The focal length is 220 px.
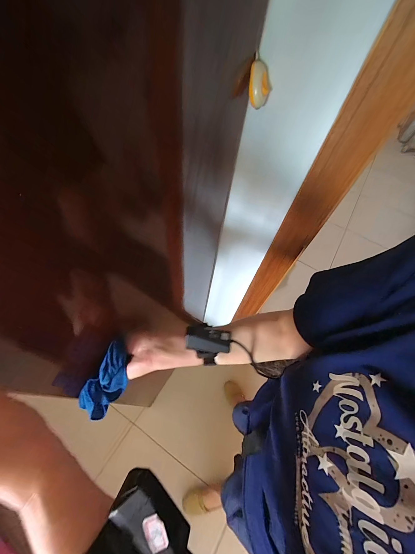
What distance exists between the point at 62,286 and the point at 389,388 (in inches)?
47.72

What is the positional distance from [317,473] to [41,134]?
95.0cm

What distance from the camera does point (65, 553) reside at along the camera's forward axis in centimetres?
15.6

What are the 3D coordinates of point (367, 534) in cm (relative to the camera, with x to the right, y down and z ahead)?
(10.9, 17.6, 15.3)

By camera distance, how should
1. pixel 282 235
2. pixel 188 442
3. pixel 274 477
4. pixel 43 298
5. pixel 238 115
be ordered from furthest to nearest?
1. pixel 188 442
2. pixel 43 298
3. pixel 282 235
4. pixel 238 115
5. pixel 274 477

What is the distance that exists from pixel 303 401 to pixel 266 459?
5.40 inches

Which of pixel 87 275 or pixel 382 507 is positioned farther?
pixel 87 275

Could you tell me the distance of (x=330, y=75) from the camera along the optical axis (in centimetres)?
33.7

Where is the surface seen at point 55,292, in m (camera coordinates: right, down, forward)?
(-0.713, 0.073, 1.048)

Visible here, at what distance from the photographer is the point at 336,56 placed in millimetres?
292

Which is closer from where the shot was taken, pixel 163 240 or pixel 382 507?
pixel 382 507

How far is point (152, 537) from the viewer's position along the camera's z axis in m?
0.16

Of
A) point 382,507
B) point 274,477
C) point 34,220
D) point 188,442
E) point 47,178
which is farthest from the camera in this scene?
point 188,442

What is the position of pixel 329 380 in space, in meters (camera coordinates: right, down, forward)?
(0.126, 0.106, 0.231)

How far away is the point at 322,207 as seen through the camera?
456 mm

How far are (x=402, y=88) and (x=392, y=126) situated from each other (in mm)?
52

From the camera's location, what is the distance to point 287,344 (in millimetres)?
362

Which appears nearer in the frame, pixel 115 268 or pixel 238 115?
pixel 238 115

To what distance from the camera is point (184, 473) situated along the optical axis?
1.08m

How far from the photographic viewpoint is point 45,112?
61.5cm

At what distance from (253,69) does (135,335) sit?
1.31 metres

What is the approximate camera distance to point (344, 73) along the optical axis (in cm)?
34.7

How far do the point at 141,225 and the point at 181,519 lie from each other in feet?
3.70
